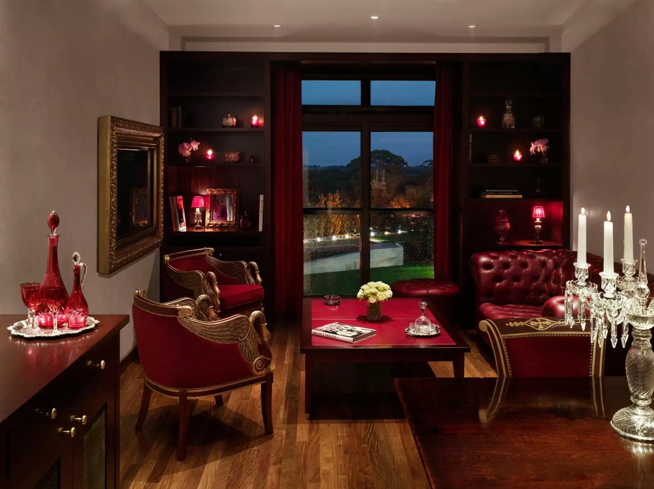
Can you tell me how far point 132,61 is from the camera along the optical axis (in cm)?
486

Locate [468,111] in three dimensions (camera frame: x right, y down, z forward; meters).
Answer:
(1.39, -1.31, 5.91)

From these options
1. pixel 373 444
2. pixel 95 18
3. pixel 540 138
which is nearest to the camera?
pixel 373 444

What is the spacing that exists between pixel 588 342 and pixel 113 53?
374 centimetres

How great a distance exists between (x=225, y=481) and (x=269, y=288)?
10.0 ft

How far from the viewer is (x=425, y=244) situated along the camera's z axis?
6.85m

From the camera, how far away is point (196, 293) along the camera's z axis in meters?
4.95

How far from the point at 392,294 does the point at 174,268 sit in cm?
181

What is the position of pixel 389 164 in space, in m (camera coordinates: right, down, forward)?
(0.69, -0.89, 6.72)

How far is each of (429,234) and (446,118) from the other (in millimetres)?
1312

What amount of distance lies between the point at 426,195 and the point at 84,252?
4020mm

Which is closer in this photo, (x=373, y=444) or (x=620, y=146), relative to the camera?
(x=373, y=444)

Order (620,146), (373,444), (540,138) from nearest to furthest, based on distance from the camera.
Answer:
(373,444) < (620,146) < (540,138)

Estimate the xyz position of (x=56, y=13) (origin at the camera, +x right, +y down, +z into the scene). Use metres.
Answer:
(-1.52, -1.30, 3.38)

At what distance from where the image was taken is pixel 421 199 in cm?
680

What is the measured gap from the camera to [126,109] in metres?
4.69

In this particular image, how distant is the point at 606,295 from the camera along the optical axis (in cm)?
165

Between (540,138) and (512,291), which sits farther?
(540,138)

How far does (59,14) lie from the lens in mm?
3430

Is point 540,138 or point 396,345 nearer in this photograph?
point 396,345

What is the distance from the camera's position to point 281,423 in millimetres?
3646

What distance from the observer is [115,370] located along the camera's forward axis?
2.35m

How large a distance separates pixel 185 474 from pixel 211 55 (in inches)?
159
